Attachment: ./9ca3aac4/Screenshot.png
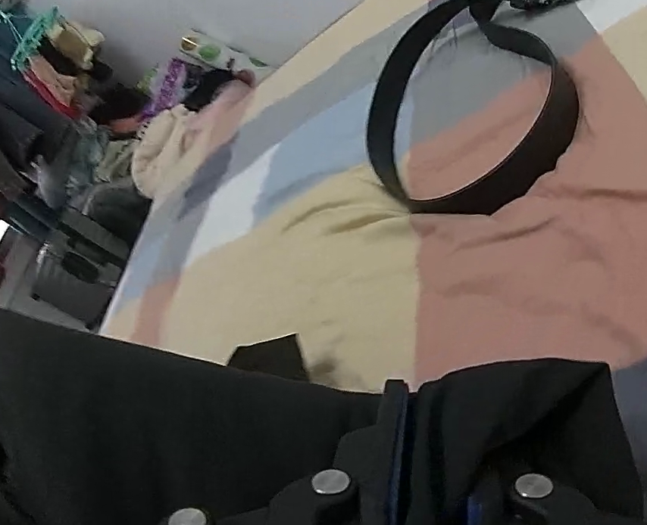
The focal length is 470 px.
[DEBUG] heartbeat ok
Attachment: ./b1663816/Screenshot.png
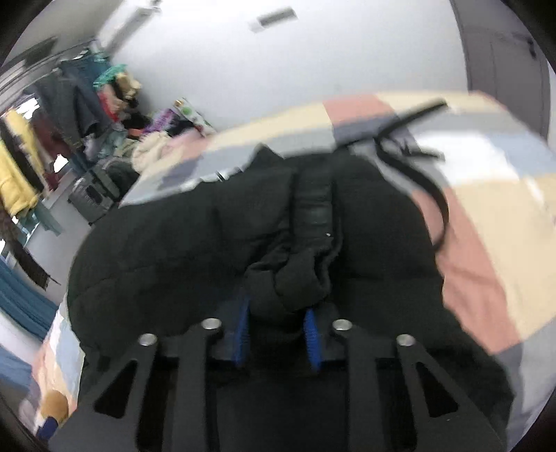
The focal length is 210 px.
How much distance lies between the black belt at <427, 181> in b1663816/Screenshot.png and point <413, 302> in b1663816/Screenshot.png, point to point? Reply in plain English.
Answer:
They're about 8.5 inches apart.
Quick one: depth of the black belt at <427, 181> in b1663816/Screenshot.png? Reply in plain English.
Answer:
9.8 inches or so.
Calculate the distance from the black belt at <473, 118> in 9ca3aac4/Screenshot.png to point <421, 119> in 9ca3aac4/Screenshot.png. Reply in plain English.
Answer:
roughly 2.6 inches
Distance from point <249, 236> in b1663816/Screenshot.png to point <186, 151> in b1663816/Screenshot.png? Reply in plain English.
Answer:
Straight line: 34.9 inches.
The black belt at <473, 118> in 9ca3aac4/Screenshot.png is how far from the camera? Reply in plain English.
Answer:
That's 13.0 inches.
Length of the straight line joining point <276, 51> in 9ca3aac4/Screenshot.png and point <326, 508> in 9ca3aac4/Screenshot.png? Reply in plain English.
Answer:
Somewhere around 83.3 inches.
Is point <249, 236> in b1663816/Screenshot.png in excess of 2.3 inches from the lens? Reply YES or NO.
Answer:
YES
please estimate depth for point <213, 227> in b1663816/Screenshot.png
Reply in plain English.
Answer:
5.5 inches from the camera.
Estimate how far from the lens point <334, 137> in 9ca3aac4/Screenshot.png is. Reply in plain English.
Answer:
Approximately 20.4 inches.
